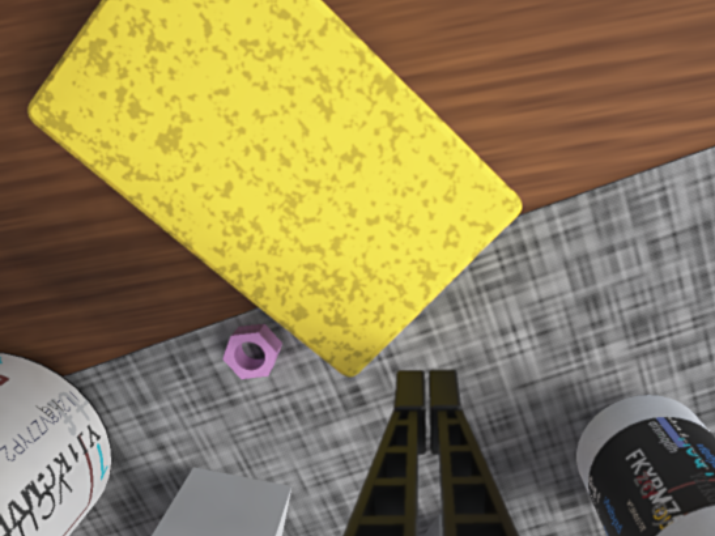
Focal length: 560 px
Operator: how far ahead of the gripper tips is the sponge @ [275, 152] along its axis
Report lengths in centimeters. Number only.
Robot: 1.0
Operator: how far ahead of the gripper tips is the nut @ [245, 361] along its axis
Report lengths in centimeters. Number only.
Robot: 3.9
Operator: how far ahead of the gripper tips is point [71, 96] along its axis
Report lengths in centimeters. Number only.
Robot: 1.0
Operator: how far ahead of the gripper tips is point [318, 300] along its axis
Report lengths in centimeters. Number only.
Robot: 0.9
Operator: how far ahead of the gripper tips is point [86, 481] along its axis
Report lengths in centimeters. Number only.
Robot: 2.1
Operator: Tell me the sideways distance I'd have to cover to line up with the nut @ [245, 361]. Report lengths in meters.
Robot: 0.063 to the left
